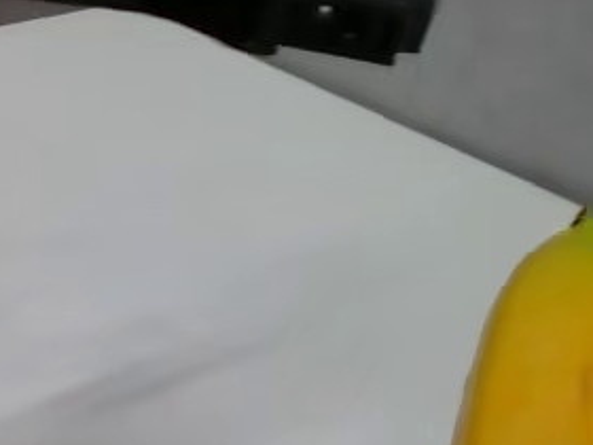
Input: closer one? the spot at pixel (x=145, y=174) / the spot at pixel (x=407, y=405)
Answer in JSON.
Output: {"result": "spot at pixel (x=407, y=405)"}
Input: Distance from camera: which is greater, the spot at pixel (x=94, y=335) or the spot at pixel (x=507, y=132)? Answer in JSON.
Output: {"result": "spot at pixel (x=507, y=132)"}
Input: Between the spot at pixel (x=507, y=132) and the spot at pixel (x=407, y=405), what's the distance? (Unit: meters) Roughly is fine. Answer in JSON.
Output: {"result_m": 0.23}
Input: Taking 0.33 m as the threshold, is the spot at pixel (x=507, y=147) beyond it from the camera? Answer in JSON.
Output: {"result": true}
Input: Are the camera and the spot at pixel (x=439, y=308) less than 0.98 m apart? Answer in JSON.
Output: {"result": true}
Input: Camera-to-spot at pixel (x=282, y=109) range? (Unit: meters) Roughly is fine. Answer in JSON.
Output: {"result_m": 0.75}
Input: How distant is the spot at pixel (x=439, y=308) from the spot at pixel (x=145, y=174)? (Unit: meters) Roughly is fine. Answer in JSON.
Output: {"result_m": 0.17}
